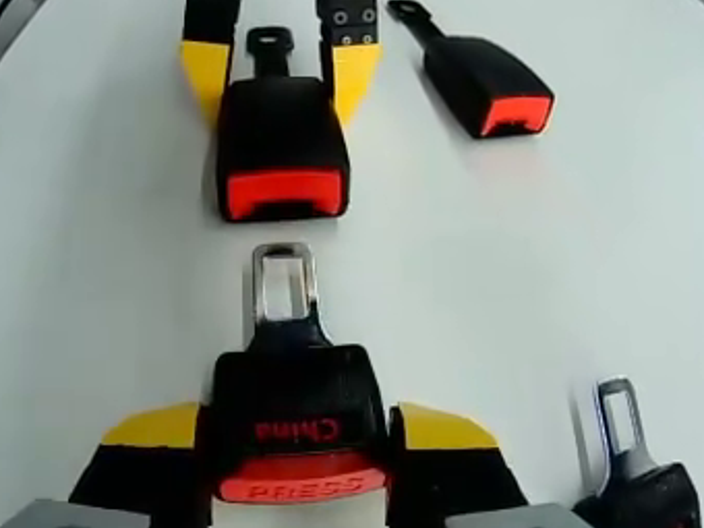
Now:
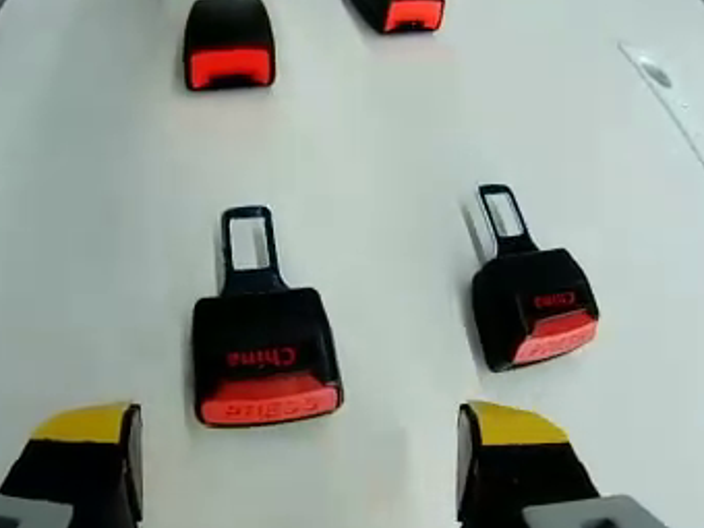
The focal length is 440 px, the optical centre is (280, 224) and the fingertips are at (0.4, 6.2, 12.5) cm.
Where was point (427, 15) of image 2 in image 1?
[532, 115]
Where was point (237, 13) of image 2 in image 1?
[293, 110]
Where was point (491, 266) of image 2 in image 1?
[602, 495]
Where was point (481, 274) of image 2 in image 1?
[587, 504]
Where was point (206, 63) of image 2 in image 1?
[252, 188]
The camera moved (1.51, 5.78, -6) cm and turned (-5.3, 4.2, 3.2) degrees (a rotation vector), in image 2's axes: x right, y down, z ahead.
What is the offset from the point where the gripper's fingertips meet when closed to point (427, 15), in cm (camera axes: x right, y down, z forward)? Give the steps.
Same point in image 1: (532, 115)
Lens distortion: too large to triangulate
Depth: about 26.3 cm
Right of the camera: about 10.0 cm
Down from the camera: about -14.2 cm
Offset = (right, down, depth) - fingertips = (10.0, -14.2, 26.3) - (0.4, 6.2, 12.5) = (9.6, -20.4, 13.8) cm
Between the fingers? no
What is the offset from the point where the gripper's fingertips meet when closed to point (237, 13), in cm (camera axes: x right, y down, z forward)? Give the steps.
Same point in image 1: (293, 110)
Lens distortion: too large to triangulate
Depth: about 23.6 cm
Right of the camera: about -2.5 cm
Down from the camera: about -12.3 cm
Offset = (right, down, depth) - fingertips = (-2.5, -12.3, 23.6) - (0.4, 6.2, 12.5) = (-2.9, -18.5, 11.1) cm
Between the fingers? no
